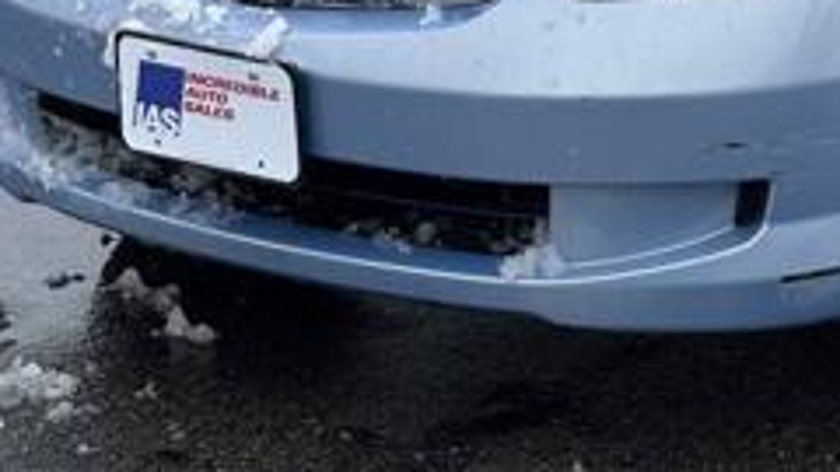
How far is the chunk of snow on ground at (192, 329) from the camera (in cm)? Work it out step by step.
Edge pixels: (166, 313), (212, 343)
True size ≈ 8.5 cm
Size in pixels = √((212 - 166)² + (343 - 313)²) = 55 px
Focal length ≈ 2870 px
Distance = focal length × true size / size in pixels = 2870 × 8.5 / 55 = 443.5 cm
